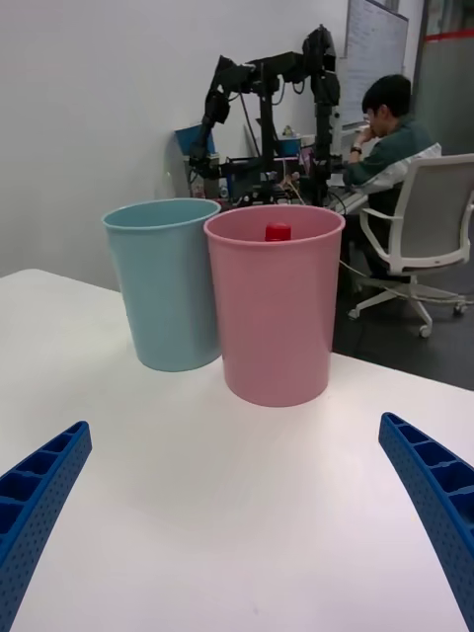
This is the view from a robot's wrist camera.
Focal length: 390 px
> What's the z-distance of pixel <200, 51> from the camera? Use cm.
205.4
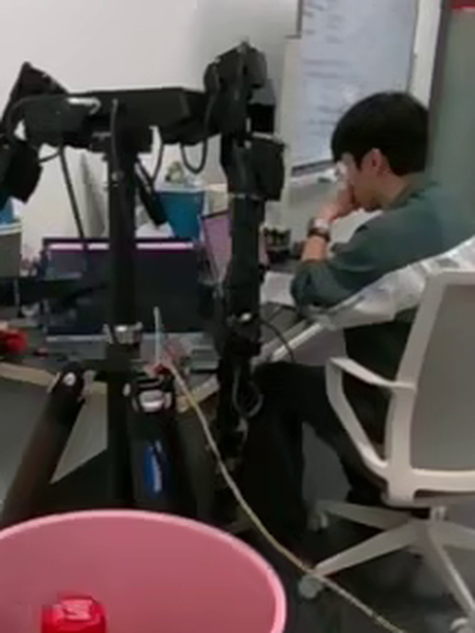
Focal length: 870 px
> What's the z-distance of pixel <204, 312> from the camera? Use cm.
214.0
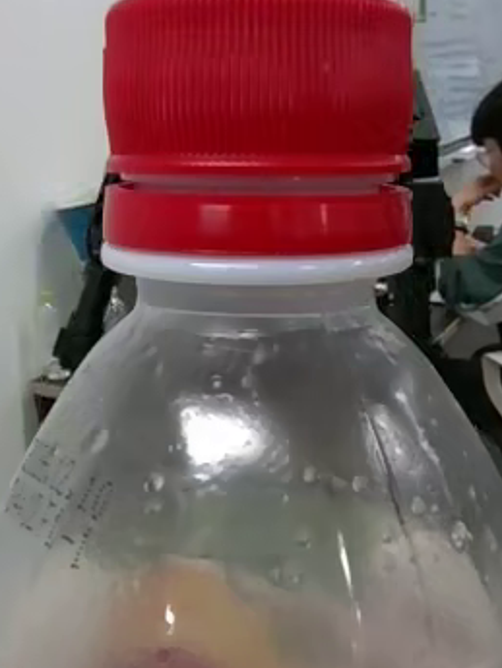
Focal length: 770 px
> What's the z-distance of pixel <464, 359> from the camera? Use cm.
208.6
